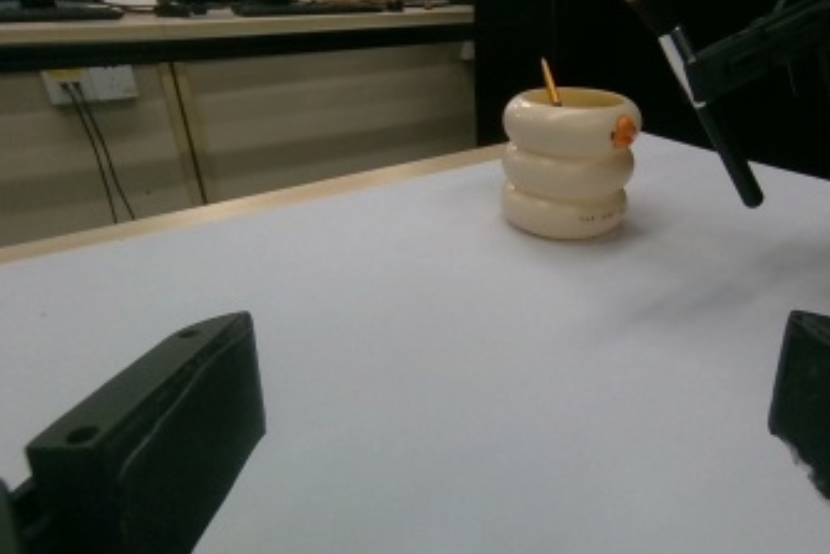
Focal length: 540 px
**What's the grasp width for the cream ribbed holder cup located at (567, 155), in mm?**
98

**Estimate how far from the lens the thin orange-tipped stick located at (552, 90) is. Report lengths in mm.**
433

